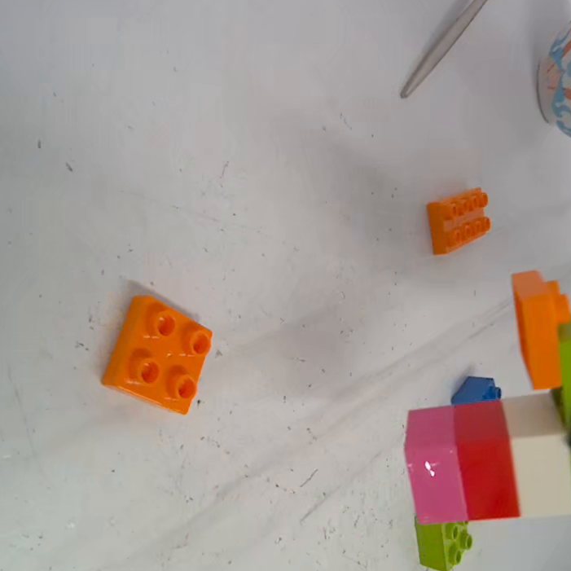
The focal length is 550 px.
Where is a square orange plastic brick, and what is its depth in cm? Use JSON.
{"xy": [162, 342], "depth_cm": 19.4}
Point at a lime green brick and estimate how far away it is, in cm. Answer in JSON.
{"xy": [445, 542], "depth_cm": 33.7}
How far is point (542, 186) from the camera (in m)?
0.52
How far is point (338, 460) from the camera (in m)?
0.29
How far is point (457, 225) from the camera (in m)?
0.36
